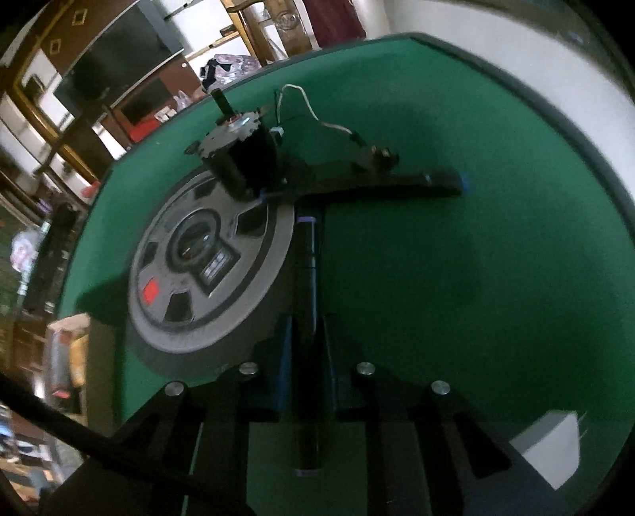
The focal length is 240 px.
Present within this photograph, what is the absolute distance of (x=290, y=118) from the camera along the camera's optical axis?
9.72 inches

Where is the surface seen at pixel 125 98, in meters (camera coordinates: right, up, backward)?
(-1.547, 1.406, -1.318)

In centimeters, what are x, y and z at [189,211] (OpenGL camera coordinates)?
(-11.7, 5.1, -22.4)

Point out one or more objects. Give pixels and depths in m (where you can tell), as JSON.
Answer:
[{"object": "white cube", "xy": [551, 444]}, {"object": "long black pen-like stick", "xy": [306, 278], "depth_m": 0.134}, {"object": "grey disc", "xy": [210, 261], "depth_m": 0.182}]

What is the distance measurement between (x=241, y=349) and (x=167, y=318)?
0.078 m

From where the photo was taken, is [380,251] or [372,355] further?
[380,251]

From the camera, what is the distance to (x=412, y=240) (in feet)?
0.451

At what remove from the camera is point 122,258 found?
24.3cm

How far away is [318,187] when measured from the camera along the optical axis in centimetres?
16.9

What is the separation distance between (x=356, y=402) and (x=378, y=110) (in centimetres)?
25.0

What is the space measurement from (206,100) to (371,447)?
1.946 feet

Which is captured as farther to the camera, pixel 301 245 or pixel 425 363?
pixel 301 245

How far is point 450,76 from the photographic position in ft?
0.689

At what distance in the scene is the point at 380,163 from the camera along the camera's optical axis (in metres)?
0.163

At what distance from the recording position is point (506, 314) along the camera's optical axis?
9.8 centimetres

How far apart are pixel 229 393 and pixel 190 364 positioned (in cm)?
10.4

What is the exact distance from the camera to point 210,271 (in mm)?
177

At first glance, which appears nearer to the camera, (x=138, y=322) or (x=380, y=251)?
(x=380, y=251)
